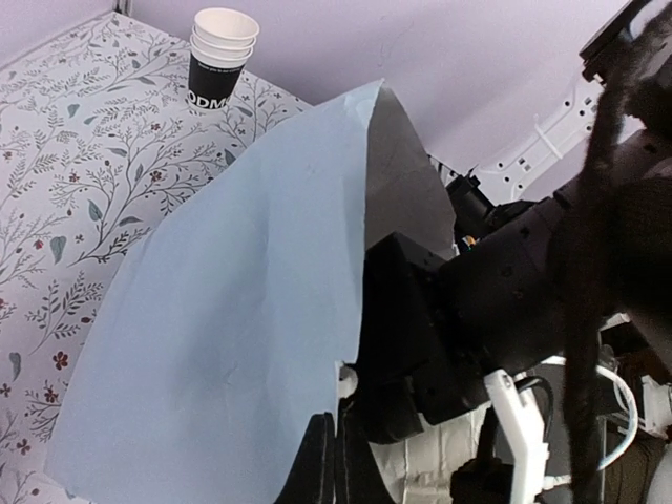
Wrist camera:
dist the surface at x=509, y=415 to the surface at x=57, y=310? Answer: 37.3 centimetres
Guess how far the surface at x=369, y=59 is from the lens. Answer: 56.6 centimetres or so.
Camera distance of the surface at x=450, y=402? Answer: That's 9.6 centimetres.
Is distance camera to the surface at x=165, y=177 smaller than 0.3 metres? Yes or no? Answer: No.
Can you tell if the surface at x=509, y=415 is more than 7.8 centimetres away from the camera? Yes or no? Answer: Yes.
